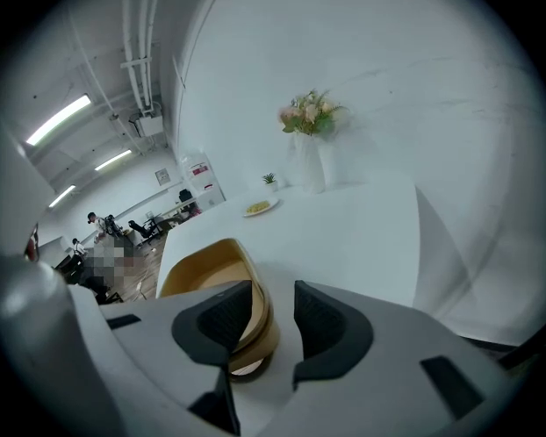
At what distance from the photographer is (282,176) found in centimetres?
66.2

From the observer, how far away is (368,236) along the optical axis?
19.4cm

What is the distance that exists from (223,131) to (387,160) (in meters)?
1.022

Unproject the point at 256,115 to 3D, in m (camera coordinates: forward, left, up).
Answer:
(0.555, 0.081, 0.513)

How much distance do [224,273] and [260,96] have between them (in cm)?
70.8

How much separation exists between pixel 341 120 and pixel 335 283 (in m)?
0.450

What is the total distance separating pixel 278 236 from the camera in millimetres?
291

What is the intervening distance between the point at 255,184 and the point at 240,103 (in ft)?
1.693

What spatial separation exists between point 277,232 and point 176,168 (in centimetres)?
582.7

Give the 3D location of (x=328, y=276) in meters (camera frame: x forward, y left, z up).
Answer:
(0.160, -0.073, -0.077)

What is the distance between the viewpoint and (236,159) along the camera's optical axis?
0.914m

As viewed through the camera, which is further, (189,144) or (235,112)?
(189,144)

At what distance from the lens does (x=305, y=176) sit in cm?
43.2

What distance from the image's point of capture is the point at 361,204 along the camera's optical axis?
29.0 cm

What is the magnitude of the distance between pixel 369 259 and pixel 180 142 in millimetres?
3410

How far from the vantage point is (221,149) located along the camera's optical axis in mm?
1020

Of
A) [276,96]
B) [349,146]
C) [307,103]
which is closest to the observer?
[307,103]

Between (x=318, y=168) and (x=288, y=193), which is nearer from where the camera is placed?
(x=318, y=168)

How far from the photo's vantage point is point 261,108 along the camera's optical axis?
514 mm

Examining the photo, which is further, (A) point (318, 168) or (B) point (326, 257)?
(A) point (318, 168)

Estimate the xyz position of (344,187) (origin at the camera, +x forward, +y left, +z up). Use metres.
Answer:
(0.410, -0.243, 0.105)

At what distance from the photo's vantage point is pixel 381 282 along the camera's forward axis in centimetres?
12.0

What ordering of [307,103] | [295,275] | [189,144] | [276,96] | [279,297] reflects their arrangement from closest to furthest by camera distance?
[279,297], [295,275], [307,103], [276,96], [189,144]
